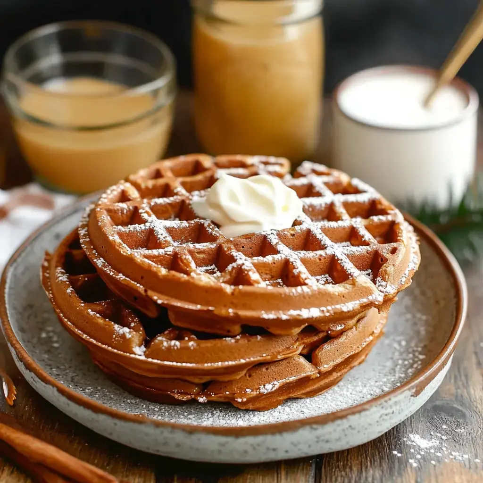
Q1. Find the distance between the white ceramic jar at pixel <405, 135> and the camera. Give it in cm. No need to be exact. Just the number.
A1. 64

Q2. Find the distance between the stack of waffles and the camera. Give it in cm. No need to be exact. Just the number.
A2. 47

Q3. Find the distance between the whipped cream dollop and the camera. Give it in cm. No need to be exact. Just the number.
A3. 50

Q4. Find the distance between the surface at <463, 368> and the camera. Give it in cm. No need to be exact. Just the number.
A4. 54

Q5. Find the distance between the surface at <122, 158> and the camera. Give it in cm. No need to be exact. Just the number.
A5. 68

